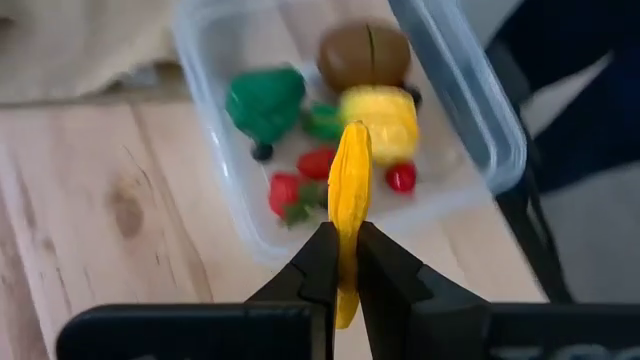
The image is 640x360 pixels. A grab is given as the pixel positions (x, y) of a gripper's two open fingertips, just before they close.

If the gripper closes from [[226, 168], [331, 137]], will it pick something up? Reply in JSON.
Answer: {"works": false, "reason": "slips"}

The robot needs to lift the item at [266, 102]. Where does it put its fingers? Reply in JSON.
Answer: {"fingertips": [[242, 62], [308, 159]]}

